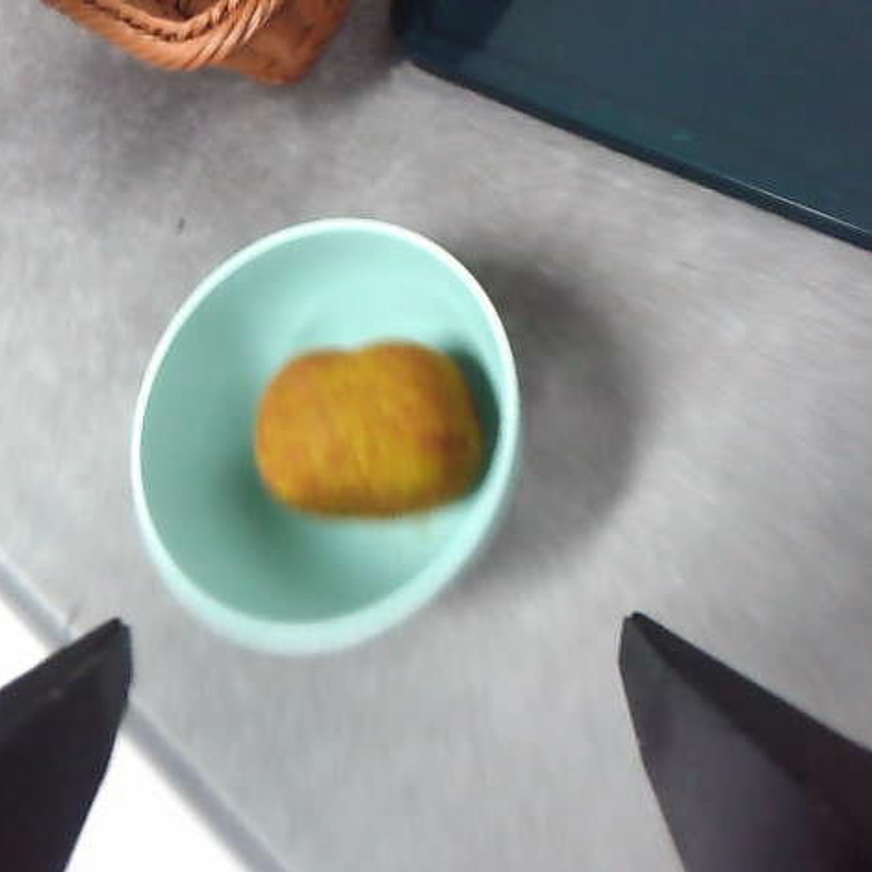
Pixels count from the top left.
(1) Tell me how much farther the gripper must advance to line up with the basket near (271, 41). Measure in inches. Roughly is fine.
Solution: 9 inches
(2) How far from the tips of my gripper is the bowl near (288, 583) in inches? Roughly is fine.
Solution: 5 inches
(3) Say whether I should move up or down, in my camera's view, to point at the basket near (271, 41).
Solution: up
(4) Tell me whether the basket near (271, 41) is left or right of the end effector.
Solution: left
